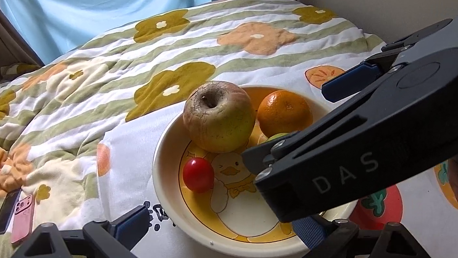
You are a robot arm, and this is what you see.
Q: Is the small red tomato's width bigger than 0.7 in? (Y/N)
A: Y
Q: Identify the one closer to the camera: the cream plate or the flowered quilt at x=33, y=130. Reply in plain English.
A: The cream plate is closer.
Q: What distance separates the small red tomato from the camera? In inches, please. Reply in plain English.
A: Somewhere near 8.4 in.
